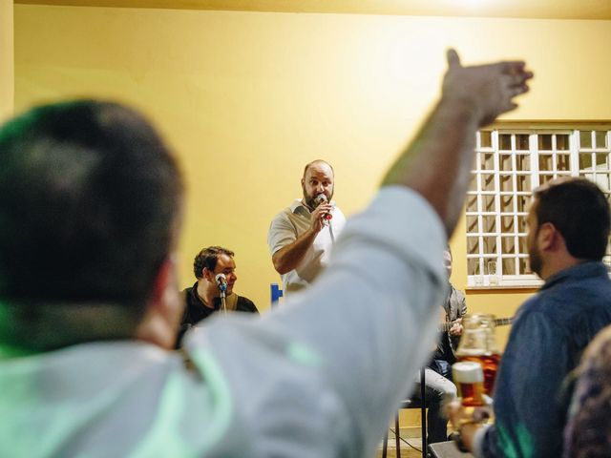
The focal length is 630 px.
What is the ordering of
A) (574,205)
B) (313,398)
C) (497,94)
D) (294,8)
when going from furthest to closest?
(294,8), (574,205), (497,94), (313,398)

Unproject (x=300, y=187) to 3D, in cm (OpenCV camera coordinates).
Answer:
(-4, -34, 515)

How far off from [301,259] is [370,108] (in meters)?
2.12

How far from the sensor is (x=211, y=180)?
511 cm

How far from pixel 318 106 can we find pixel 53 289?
192 inches

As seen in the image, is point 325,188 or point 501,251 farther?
point 501,251

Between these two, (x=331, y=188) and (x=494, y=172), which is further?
(x=494, y=172)

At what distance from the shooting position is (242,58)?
5.16m

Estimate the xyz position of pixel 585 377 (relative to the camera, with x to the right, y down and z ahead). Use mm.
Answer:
(420, 222, 947)

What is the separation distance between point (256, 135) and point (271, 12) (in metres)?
1.02

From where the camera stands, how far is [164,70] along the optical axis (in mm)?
5109

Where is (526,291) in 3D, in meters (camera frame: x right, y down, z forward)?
(1.87, 0.53, 5.34)

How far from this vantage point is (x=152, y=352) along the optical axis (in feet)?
1.39

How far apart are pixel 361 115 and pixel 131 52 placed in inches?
76.1

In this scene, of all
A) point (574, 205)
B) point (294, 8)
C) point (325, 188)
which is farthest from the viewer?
point (294, 8)

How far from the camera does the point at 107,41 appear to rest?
5090mm

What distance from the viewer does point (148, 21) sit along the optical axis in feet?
16.8

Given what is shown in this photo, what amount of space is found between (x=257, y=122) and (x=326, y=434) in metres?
4.87

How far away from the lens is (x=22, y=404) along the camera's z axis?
15.2 inches

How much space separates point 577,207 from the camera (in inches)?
75.9

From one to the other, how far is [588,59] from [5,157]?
5842 mm

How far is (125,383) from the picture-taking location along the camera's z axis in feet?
1.27

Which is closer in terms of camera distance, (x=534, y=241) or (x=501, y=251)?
(x=534, y=241)
